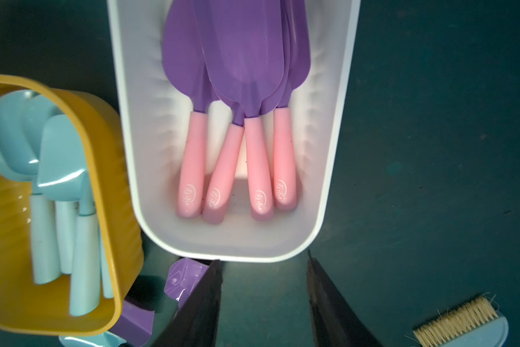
Query: If a grayscale depth render shows close things white and distant things black, which would be whiter, the tan brush seen at (472, 324) or the purple shovel seen at (182, 53)?
Result: The purple shovel
Query: If y counts upward from the bottom of the image, does max(y of the tan brush seen at (472, 324), y of the purple shovel seen at (182, 53)) equal the y of the tan brush seen at (472, 324)?
Result: No
Query: Fill the blank with right or left so the sentence is incorrect for the camera view: 'The gripper is not to the ___ of the tan brush seen at (472, 324).'
Result: Left
Query: If every pixel's x were replaced by width minus x, which side would the tan brush seen at (472, 324) land on, right or left?
Result: Left
